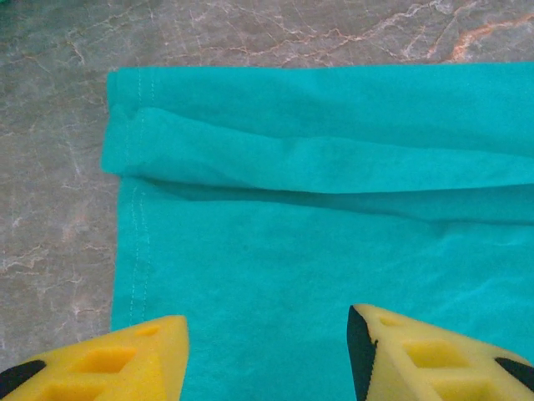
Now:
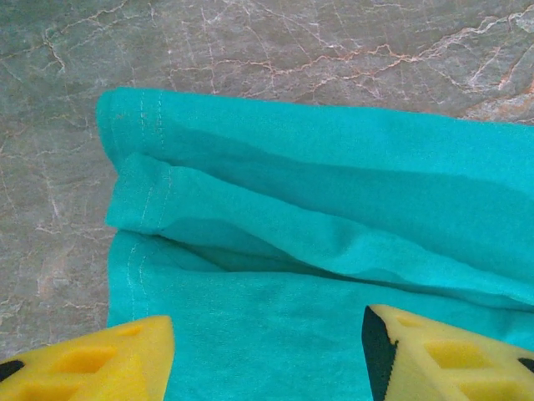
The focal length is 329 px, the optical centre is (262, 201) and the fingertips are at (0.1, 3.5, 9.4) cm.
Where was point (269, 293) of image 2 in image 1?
[246, 217]
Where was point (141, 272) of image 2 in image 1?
[142, 210]
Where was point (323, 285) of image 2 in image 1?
[288, 209]
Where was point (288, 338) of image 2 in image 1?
[265, 256]
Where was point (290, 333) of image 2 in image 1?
[266, 251]
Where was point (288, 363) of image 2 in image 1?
[267, 278]
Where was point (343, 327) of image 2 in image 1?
[309, 242]
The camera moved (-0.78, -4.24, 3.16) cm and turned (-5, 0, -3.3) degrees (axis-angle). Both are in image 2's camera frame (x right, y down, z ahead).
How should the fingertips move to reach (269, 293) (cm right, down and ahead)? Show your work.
Match in image 1: (246, 217)
Lens distortion: small
With the camera's turn undone = (246, 217) rotated by (5, 0, 3.3) degrees = (246, 187)
Disparity in y = 187 - 293 = -106 px
Pixels from centre = 187 - 201 = -14 px
Depth = (focal length * move down - pixels from centre * move ahead) / disparity = (329 * (-4.24) - (-14) * 3.16) / (-106) = (-1394.96 - (-44.24)) / (-106) = -1350.72 / (-106) = 12.7 cm
Right of the camera = (x - centre x) * depth / focal length = (269 - 262) * 12.7 / 329 = 0.3 cm
Down from the camera = (y - centre y) * depth / focal length = (293 - 201) * 12.7 / 329 = 3.6 cm
Offset = (right, down, depth) - fingertips = (0.3, 3.6, 12.7) - (0.1, 3.5, 9.4) = (0.2, 0.1, 3.3) cm
Would closing now pinch that exact spot? no
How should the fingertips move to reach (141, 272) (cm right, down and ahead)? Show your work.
Match in image 1: (142, 210)
Lens distortion: small
With the camera's turn undone = (142, 210) rotated by (5, 0, 3.3) degrees = (142, 174)
Disparity in y = 174 - 272 = -98 px
Pixels from centre = 174 - 201 = -27 px
Depth = (focal length * move down - pixels from centre * move ahead) / disparity = (329 * (-4.24) - (-27) * 3.16) / (-98) = (-1394.96 - (-85.32)) / (-98) = -1309.64 / (-98) = 13.4 cm
Right of the camera = (x - centre x) * depth / focal length = (141 - 262) * 13.4 / 329 = -4.9 cm
Down from the camera = (y - centre y) * depth / focal length = (272 - 201) * 13.4 / 329 = 2.9 cm
Offset = (right, down, depth) - fingertips = (-4.9, 2.9, 13.4) - (0.1, 3.5, 9.4) = (-5.0, -0.6, 4.0) cm
Would closing now pinch that exact spot? no
